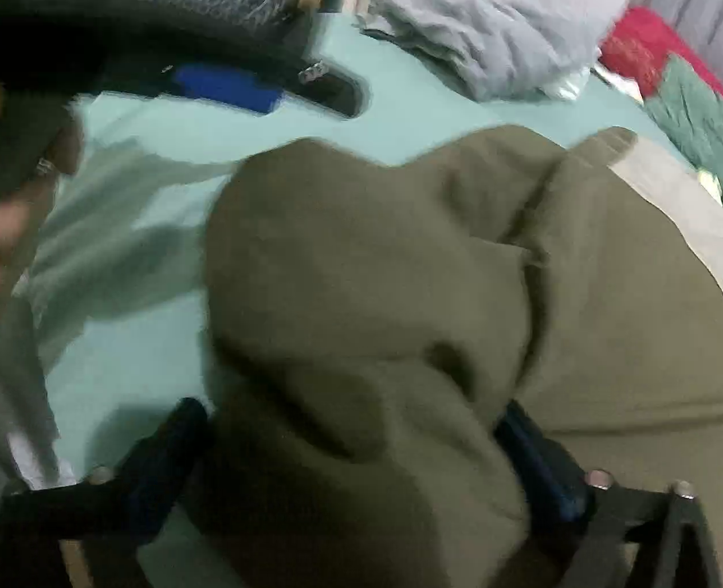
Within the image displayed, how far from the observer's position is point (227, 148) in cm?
21.1

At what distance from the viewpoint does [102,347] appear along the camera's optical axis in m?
0.13

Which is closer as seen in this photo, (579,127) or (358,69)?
(358,69)

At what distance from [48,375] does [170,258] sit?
89 mm

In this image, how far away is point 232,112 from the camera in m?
0.24

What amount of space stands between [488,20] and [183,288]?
423mm

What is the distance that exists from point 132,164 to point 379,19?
398mm

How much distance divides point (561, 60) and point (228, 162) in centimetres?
39.6

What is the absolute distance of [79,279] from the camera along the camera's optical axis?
14.0cm

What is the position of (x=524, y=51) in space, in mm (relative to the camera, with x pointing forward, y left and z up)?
(294, -185, 273)

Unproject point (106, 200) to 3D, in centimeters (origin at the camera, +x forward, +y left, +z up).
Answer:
(16.5, 15.1, 5.8)

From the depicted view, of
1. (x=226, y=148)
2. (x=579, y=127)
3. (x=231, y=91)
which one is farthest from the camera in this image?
(x=579, y=127)

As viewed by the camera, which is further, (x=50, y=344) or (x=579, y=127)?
(x=579, y=127)

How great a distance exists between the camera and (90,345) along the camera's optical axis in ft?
0.42

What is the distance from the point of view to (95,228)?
155 millimetres

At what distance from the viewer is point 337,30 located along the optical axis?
37.5 cm

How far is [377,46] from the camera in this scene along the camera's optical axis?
0.36m

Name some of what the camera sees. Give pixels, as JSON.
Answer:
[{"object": "garment", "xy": [406, 298]}]
